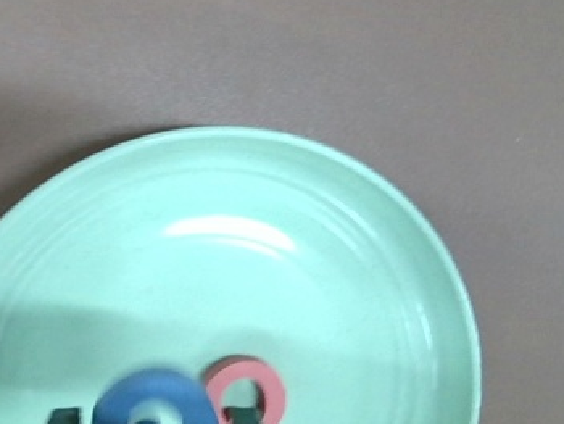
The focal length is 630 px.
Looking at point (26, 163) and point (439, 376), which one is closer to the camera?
point (26, 163)

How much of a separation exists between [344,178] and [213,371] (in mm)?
82

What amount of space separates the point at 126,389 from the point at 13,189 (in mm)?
90

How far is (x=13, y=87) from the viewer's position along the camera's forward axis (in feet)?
0.638

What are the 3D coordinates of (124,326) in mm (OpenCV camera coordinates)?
(-54, 39, 210)

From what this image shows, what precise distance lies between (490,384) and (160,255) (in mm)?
153

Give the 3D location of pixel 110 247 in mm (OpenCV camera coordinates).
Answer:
(-57, 12, 202)

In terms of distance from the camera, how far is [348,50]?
0.768 feet

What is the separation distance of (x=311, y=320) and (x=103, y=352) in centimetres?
7.6

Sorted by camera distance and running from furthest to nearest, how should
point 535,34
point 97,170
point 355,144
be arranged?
1. point 535,34
2. point 355,144
3. point 97,170

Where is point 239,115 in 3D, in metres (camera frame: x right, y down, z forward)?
(-0.016, -0.034, 0.223)

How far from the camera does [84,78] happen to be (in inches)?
7.95

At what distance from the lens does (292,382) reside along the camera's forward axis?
0.234 metres

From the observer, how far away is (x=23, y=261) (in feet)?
0.613

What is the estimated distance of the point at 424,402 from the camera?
0.803 ft

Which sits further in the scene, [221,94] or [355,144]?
[355,144]

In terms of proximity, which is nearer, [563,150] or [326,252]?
[326,252]

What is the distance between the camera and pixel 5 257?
0.182m

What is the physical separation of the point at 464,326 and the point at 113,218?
0.132m

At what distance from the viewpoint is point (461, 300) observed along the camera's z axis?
23.4 centimetres

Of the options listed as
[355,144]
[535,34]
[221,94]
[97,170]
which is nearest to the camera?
[97,170]

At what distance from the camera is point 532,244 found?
10.72 inches

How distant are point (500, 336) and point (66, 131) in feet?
0.632
